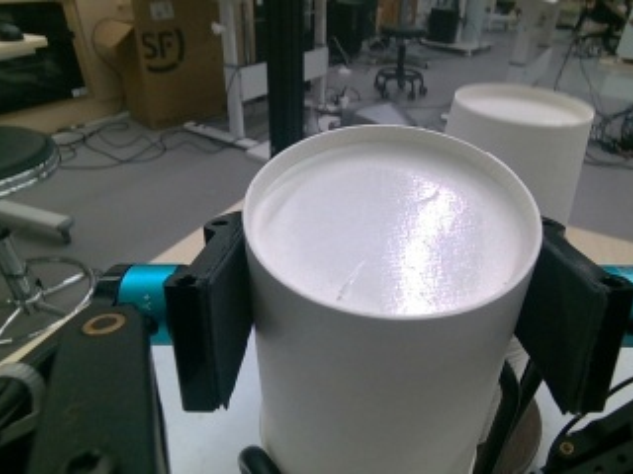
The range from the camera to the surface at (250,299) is 0.10 meters.
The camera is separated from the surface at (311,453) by 0.10 meters.
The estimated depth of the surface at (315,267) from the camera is 0.08 meters.
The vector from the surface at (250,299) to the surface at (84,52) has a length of 2.72 meters.
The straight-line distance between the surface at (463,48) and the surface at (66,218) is 3.83 meters.
